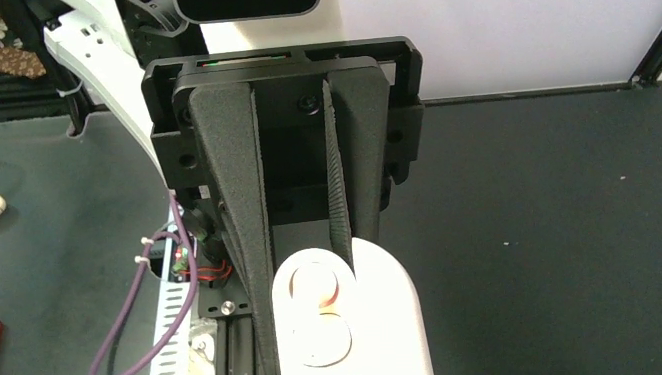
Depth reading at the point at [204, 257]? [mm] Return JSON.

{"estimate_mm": 518}

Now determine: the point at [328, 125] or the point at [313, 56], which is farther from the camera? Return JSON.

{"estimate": "point at [313, 56]"}

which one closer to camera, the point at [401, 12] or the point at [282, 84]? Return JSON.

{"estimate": "point at [282, 84]"}

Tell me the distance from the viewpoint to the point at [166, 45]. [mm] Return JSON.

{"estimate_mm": 243}

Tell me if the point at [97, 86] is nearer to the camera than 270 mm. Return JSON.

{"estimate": false}

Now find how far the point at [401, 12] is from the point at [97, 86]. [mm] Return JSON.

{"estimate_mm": 456}

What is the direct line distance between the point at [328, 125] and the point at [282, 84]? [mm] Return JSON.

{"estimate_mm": 22}

